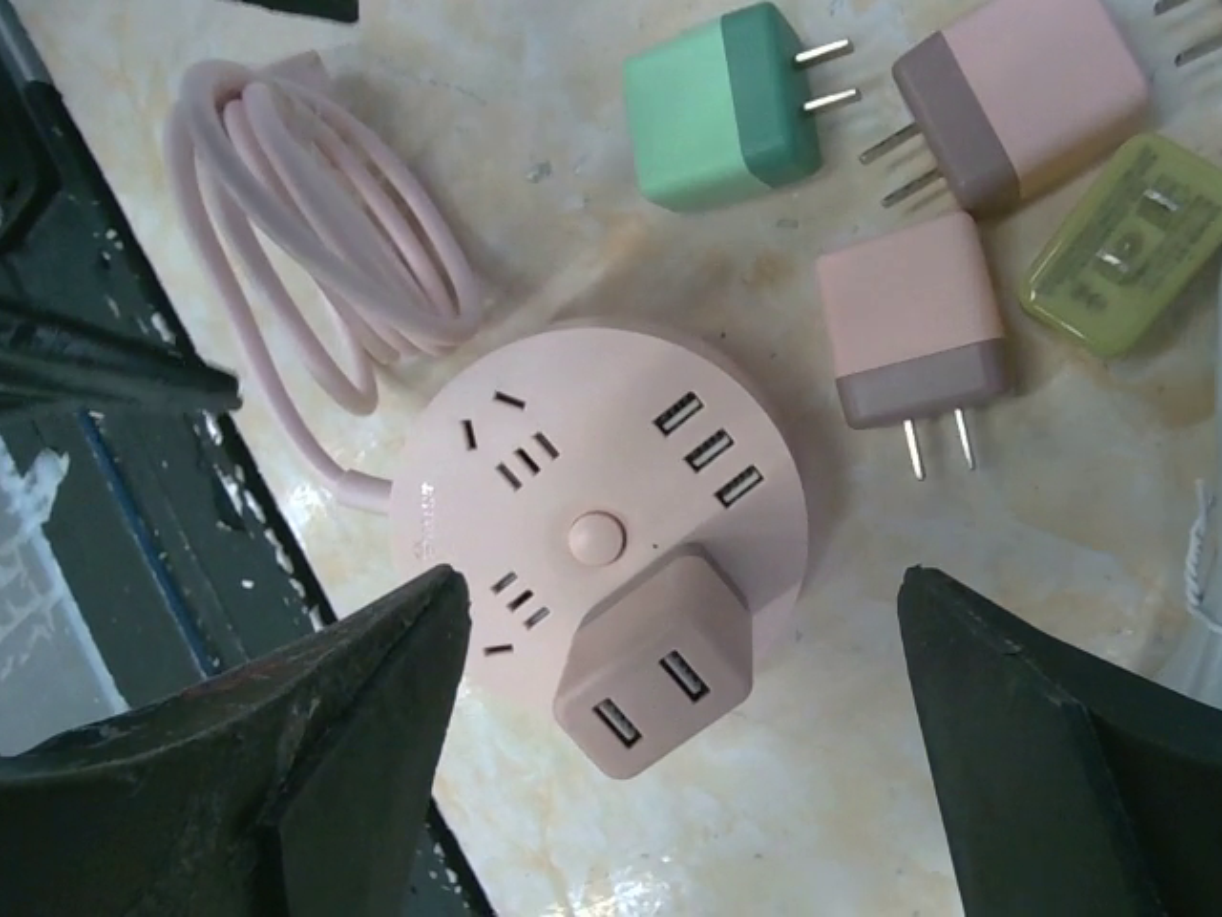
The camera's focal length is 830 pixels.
Does the yellow plug @ column 1158, row 214 appear to the left or to the right of the teal plug @ column 724, row 106 in the frame? -> Right.
Quick check: is the yellow plug @ column 1158, row 214 too wide for fingers that open to 40mm? -> No.
